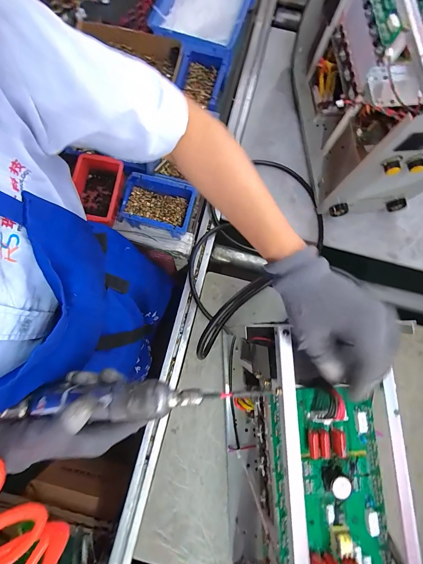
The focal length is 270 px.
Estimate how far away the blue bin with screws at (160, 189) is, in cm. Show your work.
Edge pixels: (123, 195), (192, 213)
Physical span ≈ 15.7 cm
Span in the image = √((192 - 123)² + (213 - 195)²) = 71 px
Distance from the camera = focal length × physical span / span in the image = 270 × 15.7 / 71 = 59.7 cm
